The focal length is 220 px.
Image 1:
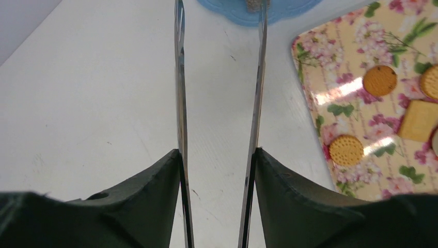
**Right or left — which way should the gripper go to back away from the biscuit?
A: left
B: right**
A

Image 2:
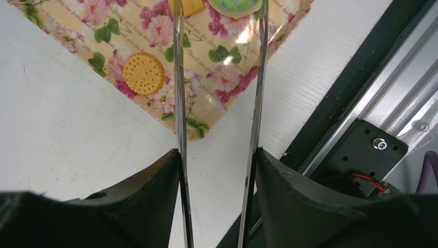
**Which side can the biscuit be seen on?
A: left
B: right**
A

